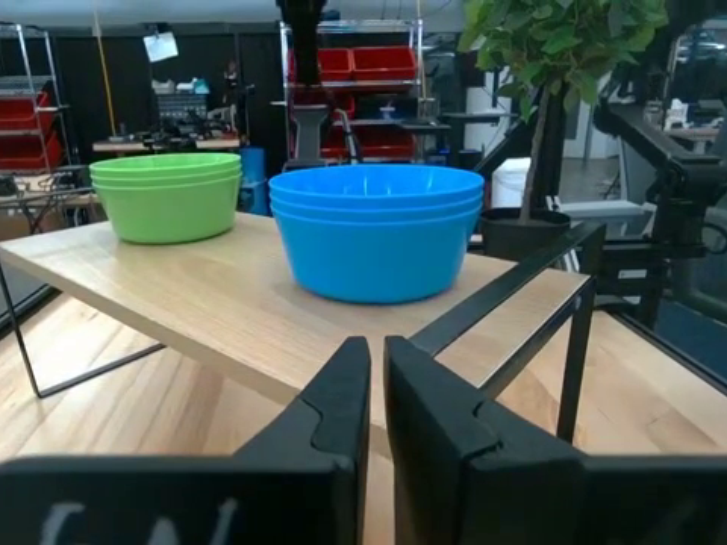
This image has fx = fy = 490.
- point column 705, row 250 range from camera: 32.9 in
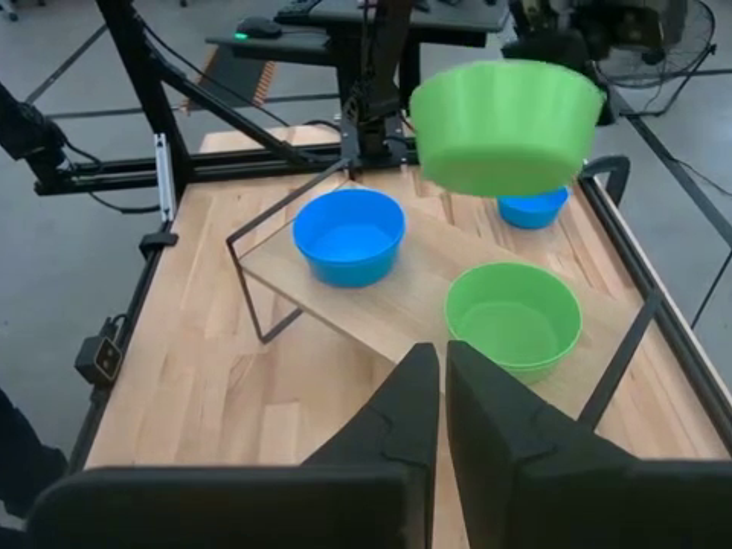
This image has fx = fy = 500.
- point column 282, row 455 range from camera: 22.1 in
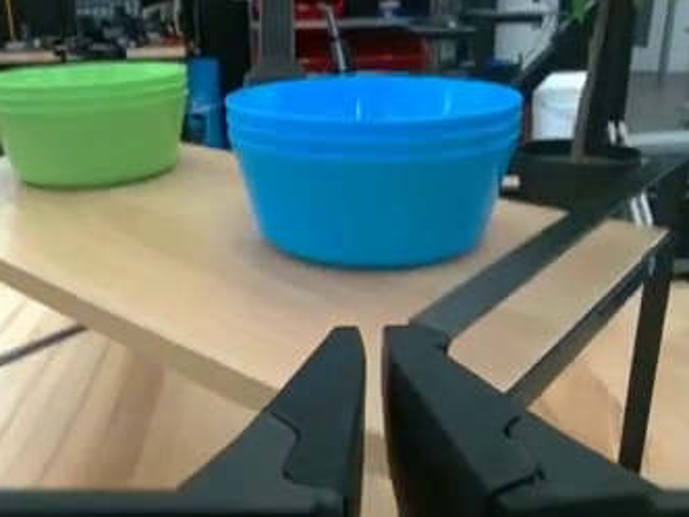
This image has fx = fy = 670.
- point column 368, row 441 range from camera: 6.4 in
